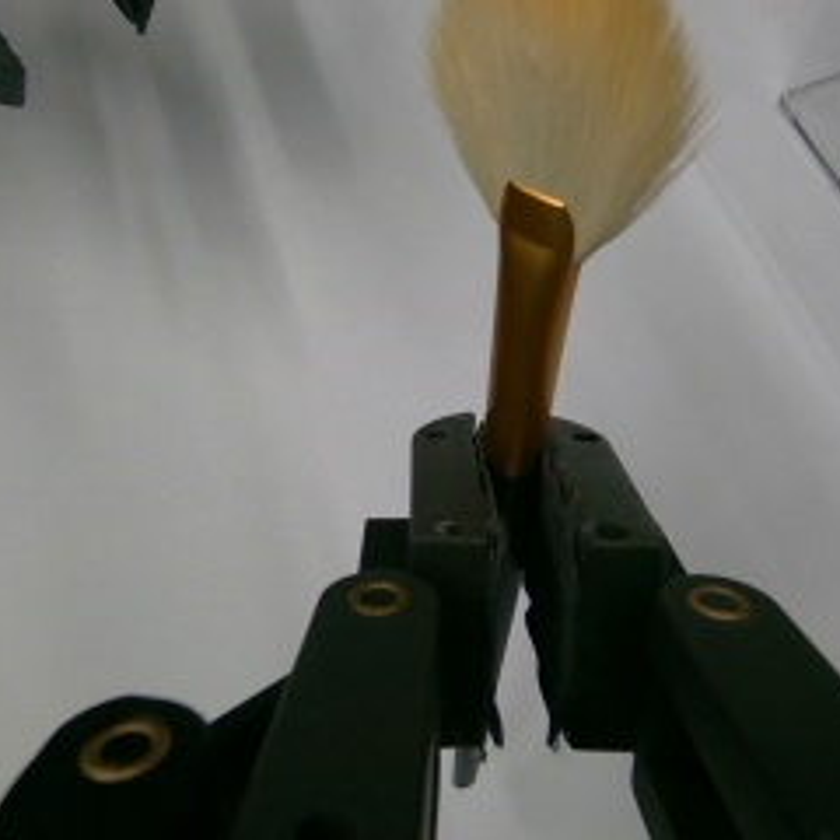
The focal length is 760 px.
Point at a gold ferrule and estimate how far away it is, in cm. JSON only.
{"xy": [537, 271], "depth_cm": 8.2}
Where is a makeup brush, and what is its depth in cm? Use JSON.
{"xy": [565, 75], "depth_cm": 7.8}
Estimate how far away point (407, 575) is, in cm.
7.4
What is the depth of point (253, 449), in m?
0.231
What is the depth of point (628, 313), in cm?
23.4
